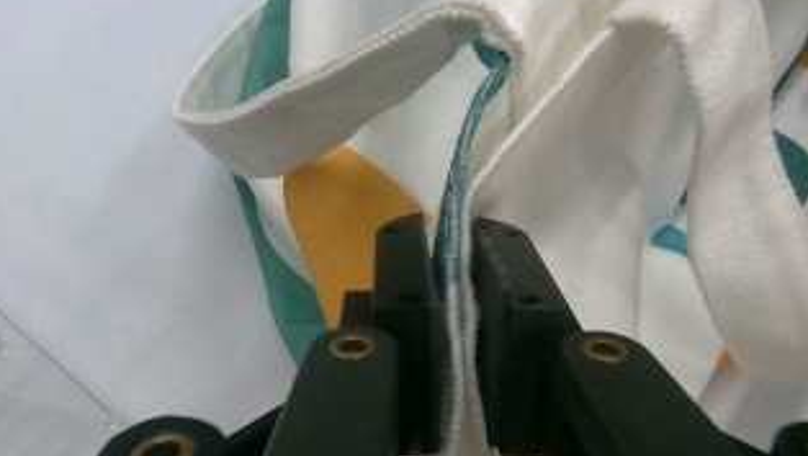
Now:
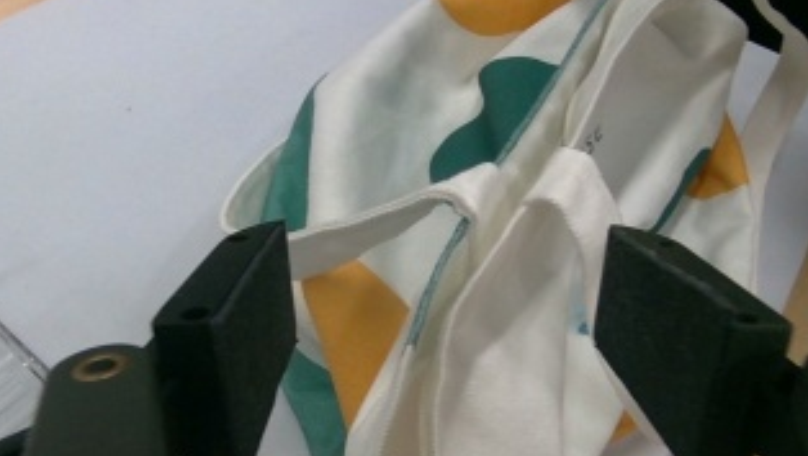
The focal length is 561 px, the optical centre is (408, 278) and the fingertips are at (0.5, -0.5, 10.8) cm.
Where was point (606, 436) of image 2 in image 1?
[708, 370]
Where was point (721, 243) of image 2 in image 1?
out of view
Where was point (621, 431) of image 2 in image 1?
[720, 368]
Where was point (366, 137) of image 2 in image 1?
out of view
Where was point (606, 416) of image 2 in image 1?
[701, 351]
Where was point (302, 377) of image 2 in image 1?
[297, 305]
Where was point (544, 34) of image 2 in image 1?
out of view
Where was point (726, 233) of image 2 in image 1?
out of view
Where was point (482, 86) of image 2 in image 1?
out of view
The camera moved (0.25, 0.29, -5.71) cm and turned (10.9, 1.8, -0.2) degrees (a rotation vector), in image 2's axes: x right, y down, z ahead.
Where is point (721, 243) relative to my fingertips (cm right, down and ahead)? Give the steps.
Match in image 1: out of view, so can't triangulate
Depth ≈ 28.7 cm
Right of the camera ≈ 16.2 cm
Down from the camera ≈ -1.8 cm
From the fingertips = (right, down, depth) - fingertips = (16.2, -1.8, 28.7) - (0.5, -0.5, 10.8) = (15.7, -1.3, 17.9) cm
Between the fingers? no
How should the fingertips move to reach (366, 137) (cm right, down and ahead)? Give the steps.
Match in image 1: out of view, so can't triangulate
Depth ≈ 26.6 cm
Right of the camera = (x - centre x) × depth / focal length = (366 - 408) × 26.6 / 561 = -2.0 cm
Down from the camera = (y - centre y) × depth / focal length = (137 - 278) × 26.6 / 561 = -6.7 cm
From the fingertips = (right, down, depth) - fingertips = (-2.0, -6.7, 26.6) - (0.5, -0.5, 10.8) = (-2.5, -6.2, 15.8) cm
Between the fingers? no
